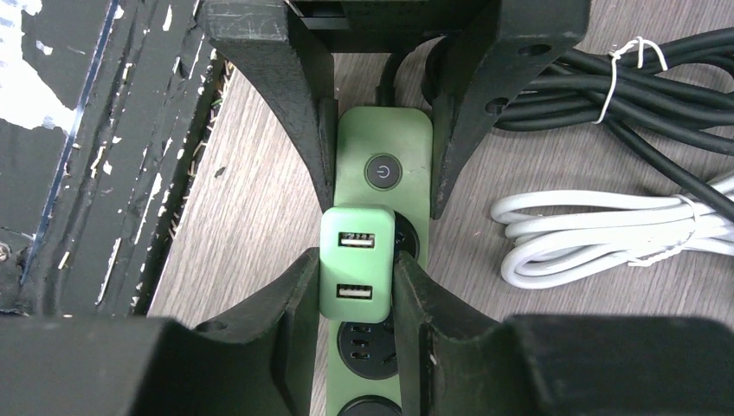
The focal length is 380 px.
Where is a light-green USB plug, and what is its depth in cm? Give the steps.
Position in the image: (357, 225)
Opposite edges: (356, 320), (358, 205)
Span in pixels = √((358 − 356)² + (320 − 205)²) = 115 px
Actual span ≈ 4.0 cm
Distance from the camera = focal length × actual span ÷ span in pixels = 380 × 4.0 ÷ 115 = 13.2 cm
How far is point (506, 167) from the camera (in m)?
0.208
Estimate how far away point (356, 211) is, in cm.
12.9
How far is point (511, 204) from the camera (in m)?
0.181
